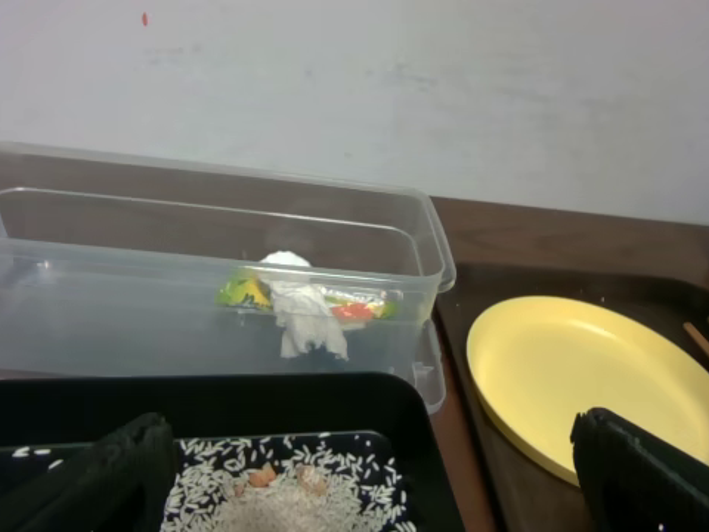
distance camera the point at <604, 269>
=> Roughly 50.5 centimeters from the viewpoint.
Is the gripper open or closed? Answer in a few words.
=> It is open.
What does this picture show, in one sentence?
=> A gripper's dark fingers are above a table holding a clear plastic container with crumpled white tissue and a colourful wrapper, a black tray with scattered rice, and a yellow plate on a dark tray.
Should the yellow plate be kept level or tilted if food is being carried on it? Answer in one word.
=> Level
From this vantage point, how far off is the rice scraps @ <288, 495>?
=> Roughly 24.5 centimeters from the viewpoint.
